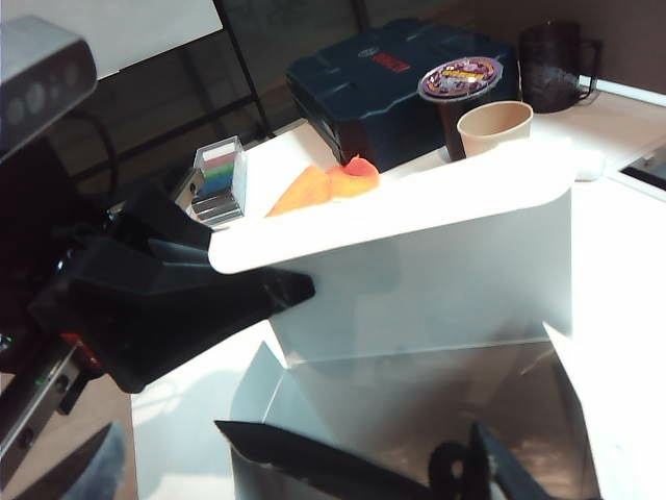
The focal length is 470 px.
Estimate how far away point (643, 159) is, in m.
0.530
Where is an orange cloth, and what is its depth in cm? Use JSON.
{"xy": [315, 186], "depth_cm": 65.5}
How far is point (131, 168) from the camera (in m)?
2.631
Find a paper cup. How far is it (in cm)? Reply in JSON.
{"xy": [491, 124], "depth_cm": 52.9}
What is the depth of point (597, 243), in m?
0.453
